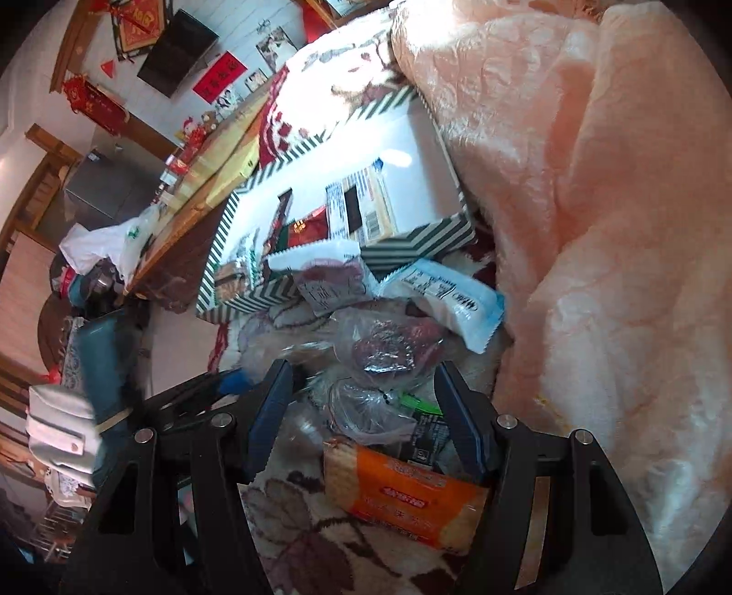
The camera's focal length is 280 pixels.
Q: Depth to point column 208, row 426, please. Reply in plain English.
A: 0.069 m.
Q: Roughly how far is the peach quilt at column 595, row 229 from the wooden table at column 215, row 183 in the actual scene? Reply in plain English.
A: Roughly 0.752 m in a straight line.
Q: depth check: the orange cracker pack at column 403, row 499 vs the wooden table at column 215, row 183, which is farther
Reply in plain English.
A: the wooden table
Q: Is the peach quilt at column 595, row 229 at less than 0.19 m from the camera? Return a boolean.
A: true
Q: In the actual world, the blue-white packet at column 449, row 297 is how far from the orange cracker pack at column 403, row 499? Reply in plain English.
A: They're about 0.120 m apart.
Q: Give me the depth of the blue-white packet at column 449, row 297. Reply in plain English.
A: Depth: 0.167 m.
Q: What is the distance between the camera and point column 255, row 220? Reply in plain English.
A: The depth is 0.380 m.
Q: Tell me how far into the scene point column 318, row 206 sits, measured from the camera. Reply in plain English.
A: 0.302 m or so.
